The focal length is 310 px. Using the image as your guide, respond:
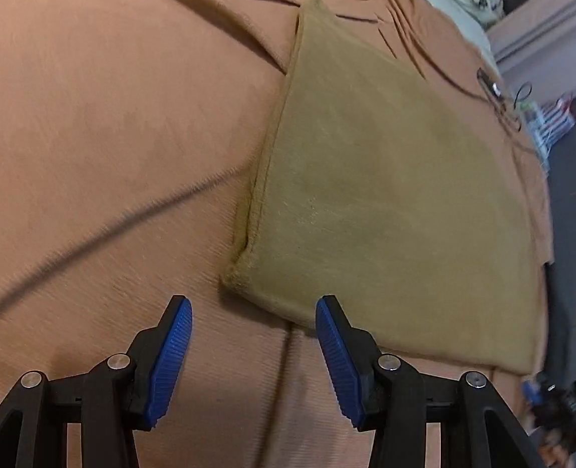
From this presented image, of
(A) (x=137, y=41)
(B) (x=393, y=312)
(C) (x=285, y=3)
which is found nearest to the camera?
(A) (x=137, y=41)

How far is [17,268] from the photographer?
0.090 metres

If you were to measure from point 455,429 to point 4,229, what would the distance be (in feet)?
0.582

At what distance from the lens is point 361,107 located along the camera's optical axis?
24.3 cm

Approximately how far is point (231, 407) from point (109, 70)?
0.632 ft

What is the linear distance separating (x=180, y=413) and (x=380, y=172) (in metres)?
0.209

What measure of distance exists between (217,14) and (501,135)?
0.661 metres

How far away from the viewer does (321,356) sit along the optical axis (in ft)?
0.544

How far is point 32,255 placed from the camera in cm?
9.5

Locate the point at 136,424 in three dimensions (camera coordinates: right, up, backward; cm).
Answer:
(-3.7, -4.9, -6.1)

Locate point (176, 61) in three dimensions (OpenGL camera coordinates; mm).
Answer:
(-68, 109, -163)

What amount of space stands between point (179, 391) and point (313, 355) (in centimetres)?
7.6

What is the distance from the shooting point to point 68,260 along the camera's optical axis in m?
0.105

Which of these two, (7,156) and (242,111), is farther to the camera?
(242,111)

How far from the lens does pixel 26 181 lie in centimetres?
10.0

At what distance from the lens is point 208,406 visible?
12.3 centimetres

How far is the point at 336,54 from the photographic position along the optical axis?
252mm

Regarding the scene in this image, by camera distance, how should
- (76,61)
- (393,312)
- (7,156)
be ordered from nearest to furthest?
1. (7,156)
2. (76,61)
3. (393,312)

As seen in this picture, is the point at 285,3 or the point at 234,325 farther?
the point at 285,3

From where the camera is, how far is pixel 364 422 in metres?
0.070

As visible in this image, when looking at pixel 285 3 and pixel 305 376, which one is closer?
pixel 305 376

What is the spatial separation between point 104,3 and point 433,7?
0.900m

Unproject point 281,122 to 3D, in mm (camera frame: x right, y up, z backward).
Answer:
(-3, 72, -191)
